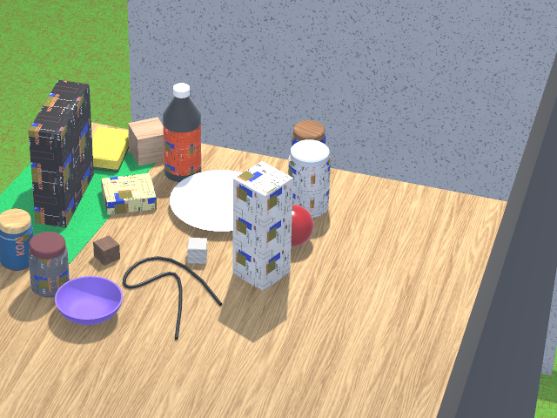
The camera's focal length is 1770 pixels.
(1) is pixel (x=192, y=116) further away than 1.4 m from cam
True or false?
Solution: True.
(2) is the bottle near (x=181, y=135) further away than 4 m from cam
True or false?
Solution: False.
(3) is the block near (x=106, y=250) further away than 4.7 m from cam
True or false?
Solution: False.
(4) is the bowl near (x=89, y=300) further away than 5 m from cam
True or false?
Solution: False.
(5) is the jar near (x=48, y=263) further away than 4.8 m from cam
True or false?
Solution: False.
